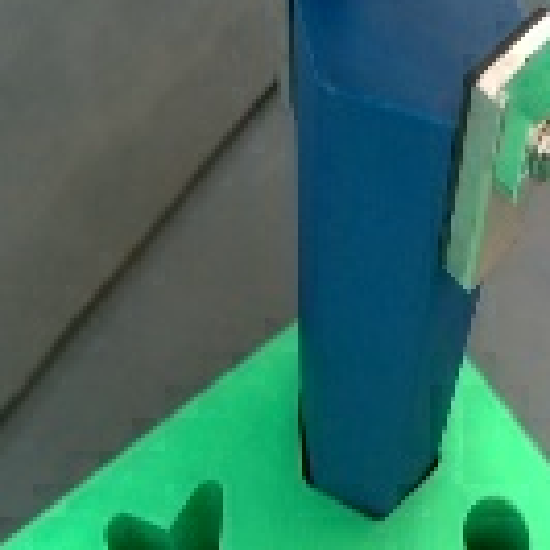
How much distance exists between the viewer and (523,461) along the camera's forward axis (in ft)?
0.708

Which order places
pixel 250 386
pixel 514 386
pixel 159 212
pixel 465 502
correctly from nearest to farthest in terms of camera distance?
pixel 465 502 → pixel 250 386 → pixel 514 386 → pixel 159 212

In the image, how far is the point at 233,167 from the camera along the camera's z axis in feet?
1.207

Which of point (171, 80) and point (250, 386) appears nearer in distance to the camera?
point (250, 386)

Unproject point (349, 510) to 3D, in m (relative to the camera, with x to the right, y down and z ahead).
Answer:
(0.025, 0.059, 0.213)

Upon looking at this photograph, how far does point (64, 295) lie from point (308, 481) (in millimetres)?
149

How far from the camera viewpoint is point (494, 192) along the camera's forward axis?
113 mm

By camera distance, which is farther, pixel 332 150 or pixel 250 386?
pixel 250 386

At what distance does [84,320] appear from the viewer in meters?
0.321

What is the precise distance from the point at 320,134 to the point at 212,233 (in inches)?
8.76

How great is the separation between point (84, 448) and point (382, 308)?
0.599 ft

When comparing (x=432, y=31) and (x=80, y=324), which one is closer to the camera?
(x=432, y=31)

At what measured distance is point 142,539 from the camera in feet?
0.745

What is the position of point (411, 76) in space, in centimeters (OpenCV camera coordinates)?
(2.5, -2.7, 11.8)

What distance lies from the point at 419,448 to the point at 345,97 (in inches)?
4.23

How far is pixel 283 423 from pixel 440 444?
0.055m

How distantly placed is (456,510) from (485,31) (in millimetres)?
129

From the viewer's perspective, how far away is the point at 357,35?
0.125 metres

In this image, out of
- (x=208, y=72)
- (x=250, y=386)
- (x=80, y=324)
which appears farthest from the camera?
(x=208, y=72)

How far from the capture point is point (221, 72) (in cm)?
37.2

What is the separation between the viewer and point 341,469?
0.202 metres

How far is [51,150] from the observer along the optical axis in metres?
0.315

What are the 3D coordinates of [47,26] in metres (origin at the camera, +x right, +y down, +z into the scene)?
(-0.106, -0.087, 0.318)
